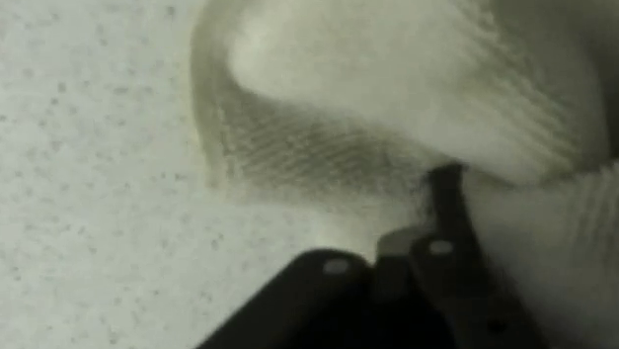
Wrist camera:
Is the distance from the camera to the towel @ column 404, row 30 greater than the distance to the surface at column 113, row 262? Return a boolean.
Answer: False
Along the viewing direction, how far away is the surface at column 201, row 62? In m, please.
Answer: 0.146 m.
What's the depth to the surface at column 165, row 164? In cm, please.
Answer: 17.4 cm.
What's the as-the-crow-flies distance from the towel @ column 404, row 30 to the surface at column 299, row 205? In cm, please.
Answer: 5.5 cm.
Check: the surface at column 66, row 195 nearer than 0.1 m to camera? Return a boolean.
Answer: False
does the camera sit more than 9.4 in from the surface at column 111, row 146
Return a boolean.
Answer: False
